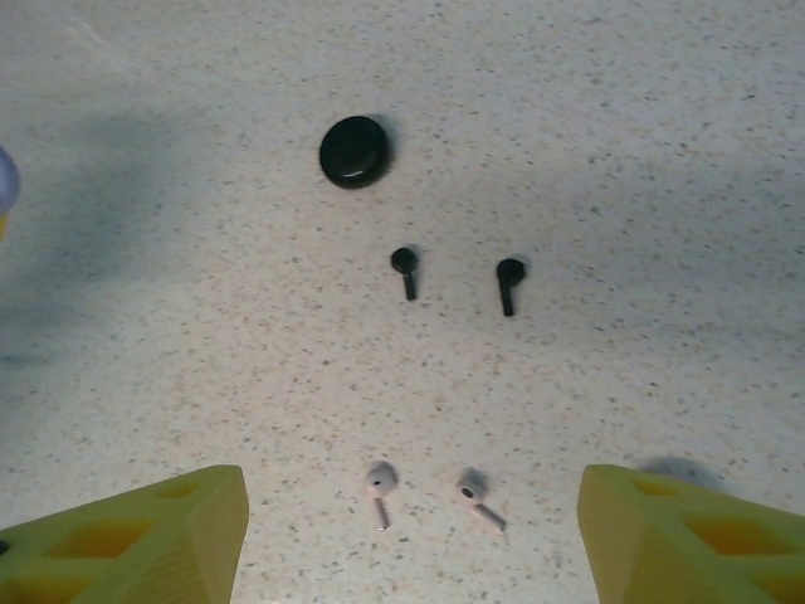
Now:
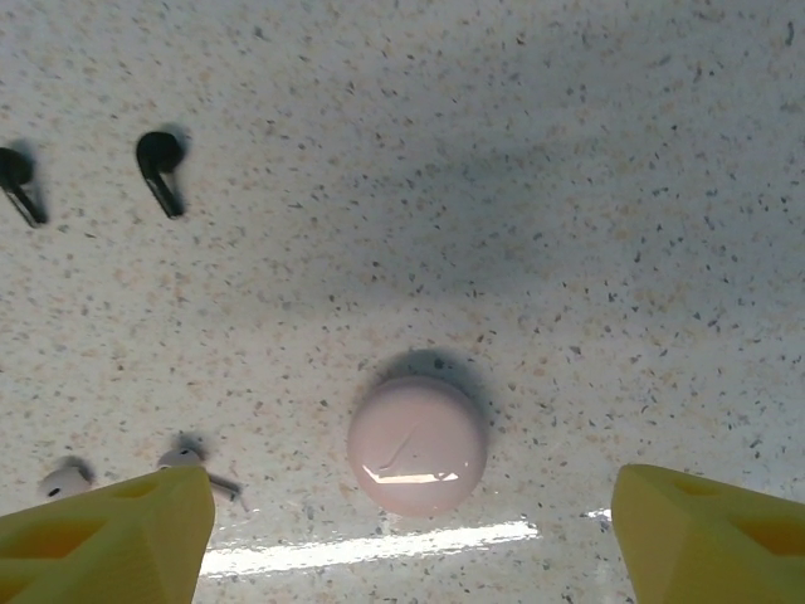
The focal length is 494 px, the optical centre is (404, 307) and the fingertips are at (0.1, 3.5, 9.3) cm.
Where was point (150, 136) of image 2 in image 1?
[507, 261]
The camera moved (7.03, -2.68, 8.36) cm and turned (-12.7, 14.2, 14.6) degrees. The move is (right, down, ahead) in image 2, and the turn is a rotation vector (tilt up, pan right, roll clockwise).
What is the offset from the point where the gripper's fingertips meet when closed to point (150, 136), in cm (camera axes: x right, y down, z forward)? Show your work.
Match in image 1: (507, 261)
Lens distortion: small
Without the rotation = (507, 261) rotated by (12.7, -14.2, -14.6) degrees = (356, 139)
Parallax in x = 356 - 150 = 206 px
Pixels from centre = 356 - 404 = -48 px
Depth = (focal length * move right - pixels from centre * move ahead) / parallax = (494 * 7.03 - (-48) * 8.36) / 206 = (3472.82 - (-401.28)) / 206 = 3874.1 / 206 = 18.8 cm
Right of the camera ~ -9.8 cm
Down from the camera ~ -6.6 cm
From the fingertips = (right, down, depth) - fingertips = (-9.8, -6.6, 18.8) - (0.1, 3.5, 9.3) = (-9.9, -10.1, 9.5) cm
Is that point where the fingertips would close? no
